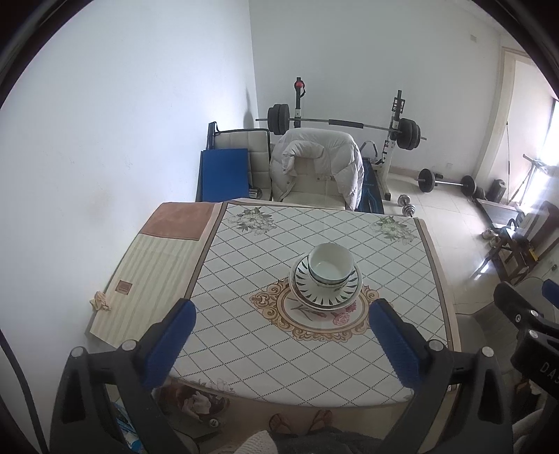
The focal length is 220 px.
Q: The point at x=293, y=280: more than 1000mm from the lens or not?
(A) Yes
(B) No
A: B
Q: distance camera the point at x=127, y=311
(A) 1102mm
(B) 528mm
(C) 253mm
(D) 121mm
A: B
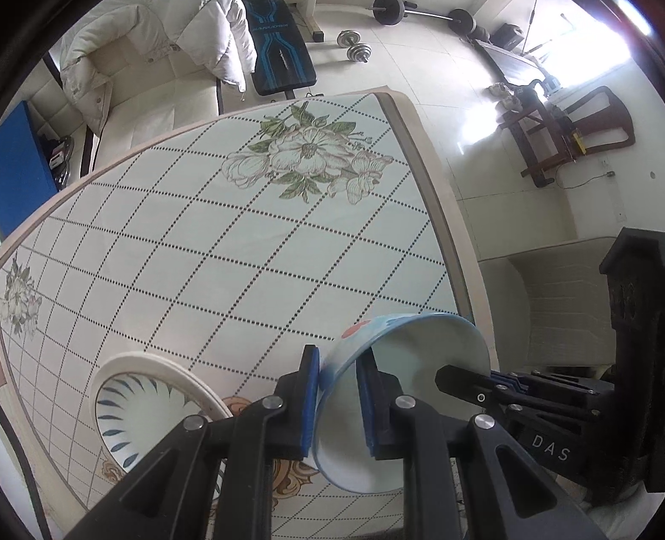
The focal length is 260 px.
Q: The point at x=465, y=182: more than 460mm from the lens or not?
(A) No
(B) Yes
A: B
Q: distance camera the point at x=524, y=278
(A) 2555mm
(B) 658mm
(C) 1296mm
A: B
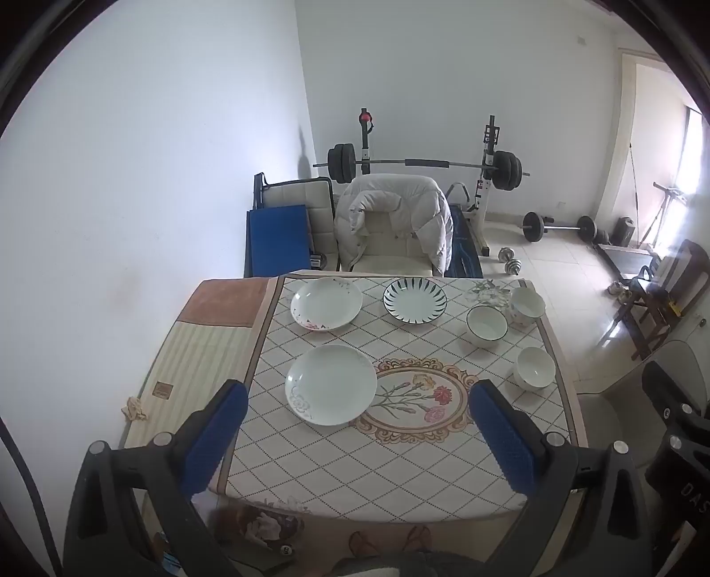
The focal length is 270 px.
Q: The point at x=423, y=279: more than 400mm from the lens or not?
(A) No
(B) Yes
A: B
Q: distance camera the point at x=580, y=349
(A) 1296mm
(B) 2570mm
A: A
